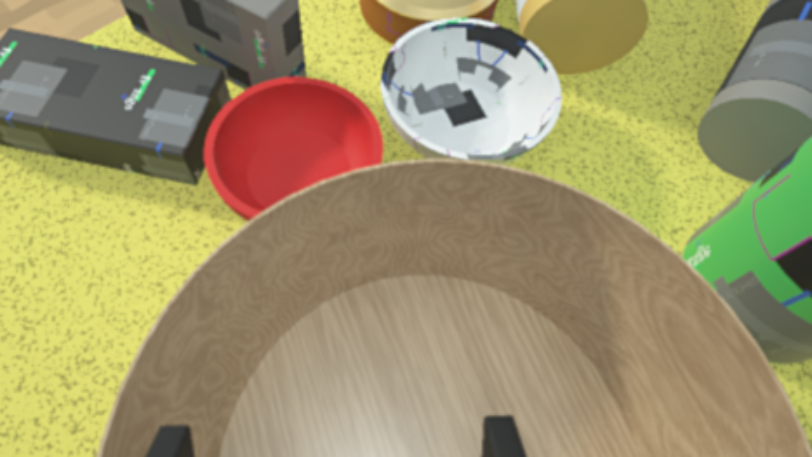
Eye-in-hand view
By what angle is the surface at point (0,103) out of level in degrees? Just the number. 0
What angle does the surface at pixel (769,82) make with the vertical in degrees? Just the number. 60
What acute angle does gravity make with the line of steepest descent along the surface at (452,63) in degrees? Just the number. 36
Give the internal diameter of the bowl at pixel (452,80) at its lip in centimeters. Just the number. 8.4
